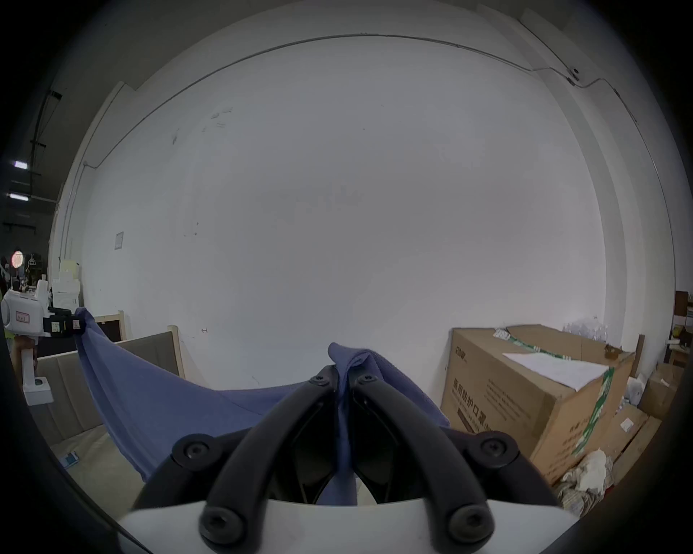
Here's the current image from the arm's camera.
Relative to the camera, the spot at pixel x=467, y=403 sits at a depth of 50.6 centimeters.
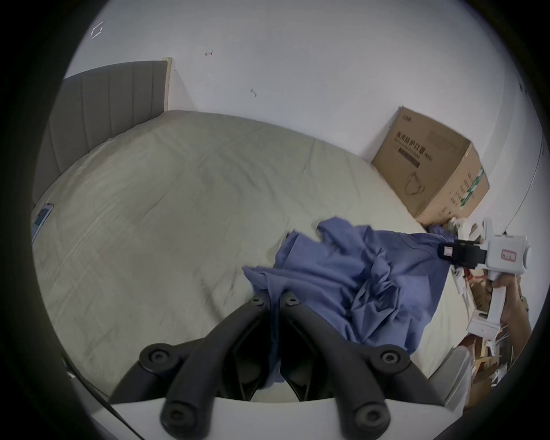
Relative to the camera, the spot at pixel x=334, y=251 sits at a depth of 29.6 centimeters.
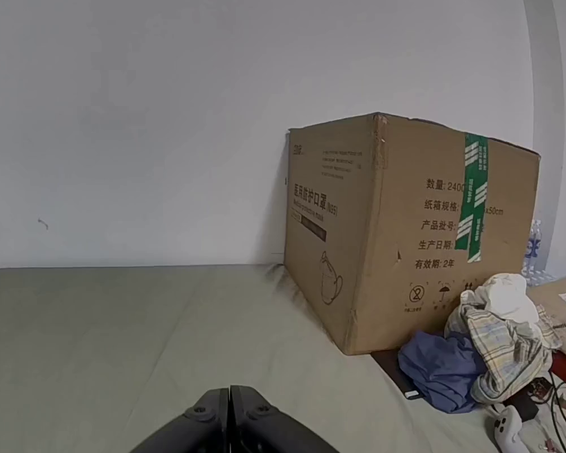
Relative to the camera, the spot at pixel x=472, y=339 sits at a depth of 53.1 centimeters.
